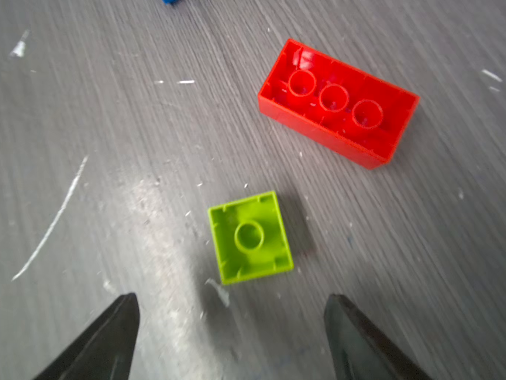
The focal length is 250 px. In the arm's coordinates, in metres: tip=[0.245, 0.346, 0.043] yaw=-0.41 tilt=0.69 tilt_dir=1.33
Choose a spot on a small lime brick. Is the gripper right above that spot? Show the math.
Small lime brick: at (250, 237)
Going straight down, the gripper lands at: (248, 286)
Gap right in the picture: about 0.003 m
Gap up in the picture: about 0.023 m
Picture right, in the arm's axes = (cos(yaw), sin(yaw)) = (cos(-0.41), sin(-0.41)) = (0.917, -0.399)
Picture up, in the arm's axes = (-sin(yaw), cos(yaw)) = (0.399, 0.917)
Move = gap right * picture right + gap up * picture up = 0.003 * (0.917, -0.399) + 0.023 * (0.399, 0.917) = (0.012, 0.020) m
Goal = tip + move = (0.245, 0.346) + (0.012, 0.020) = (0.257, 0.366) m
Distance to move = sqrt(0.012^2 + 0.020^2) = 0.023 m
Lined up (within 0.02 m)? 0.023 >= 0.02, so no
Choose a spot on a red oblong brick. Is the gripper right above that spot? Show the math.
Red oblong brick: at (337, 106)
Going straight down, the gripper lands at: (248, 286)
Gap right in the picture: about 0.047 m
Gap up in the picture: about 0.083 m
Picture right, in the arm's axes = (cos(yaw), sin(yaw)) = (cos(-0.41), sin(-0.41)) = (0.917, -0.399)
Picture up, in the arm's axes = (-sin(yaw), cos(yaw)) = (0.399, 0.917)
Move = gap right * picture right + gap up * picture up = 0.047 * (0.917, -0.399) + 0.083 * (0.399, 0.917) = (0.076, 0.057) m
Goal = tip + move = (0.245, 0.346) + (0.076, 0.057) = (0.321, 0.403) m
Distance to move = sqrt(0.076^2 + 0.057^2) = 0.095 m
Lined up (within 0.02 m)? 0.095 >= 0.02, so no
